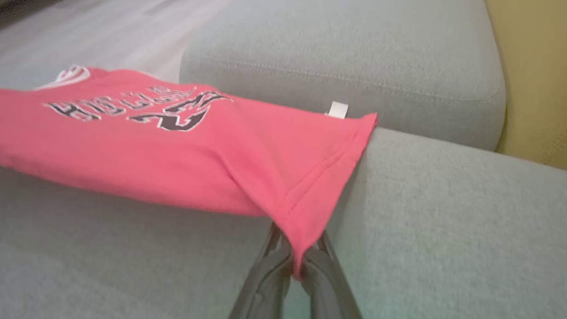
Prompt: depth of the grey cushion at (464,239)
A rough figure will do.
Response: 182mm

Prompt: How far from the camera would you say the spot at pixel (398,281) is? A rough figure will do.
Response: 160mm

Prompt: Could you tell me how far apart the grey cushion at (464,239) and the spot at pixel (348,86) really are? A rough figure will do.
Response: 293mm

Prompt: Between the spot at pixel (203,66) and the spot at pixel (384,4), what's the distance? A rough figure will do.
Response: 383mm

